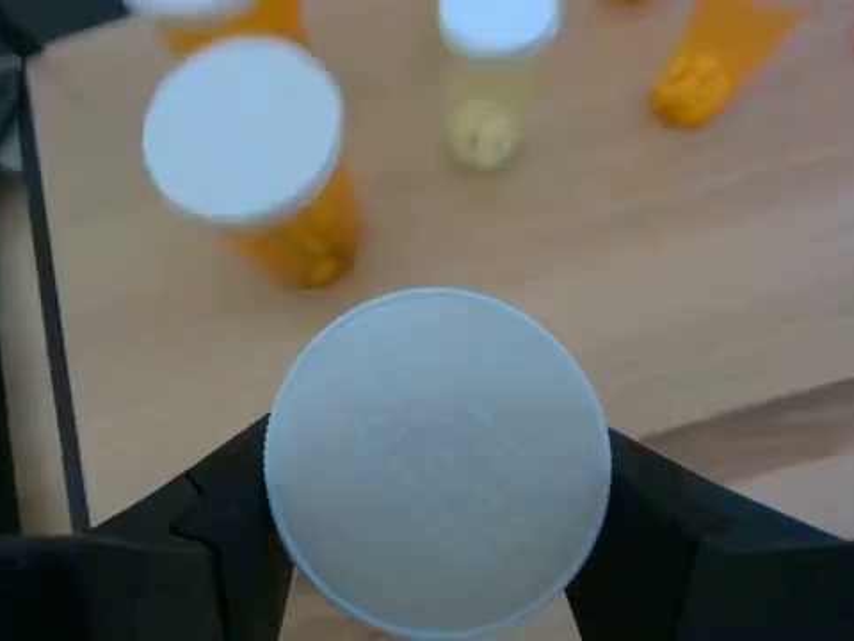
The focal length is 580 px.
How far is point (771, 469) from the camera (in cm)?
19.8
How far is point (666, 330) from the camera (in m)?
0.167
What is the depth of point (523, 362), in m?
0.076
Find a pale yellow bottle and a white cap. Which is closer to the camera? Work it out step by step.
Pale yellow bottle: at (499, 32), depth ≈ 12.8 cm
White cap: at (438, 453), depth ≈ 7.3 cm
Compare the depths: 7.3 < 12.8
Closer: white cap
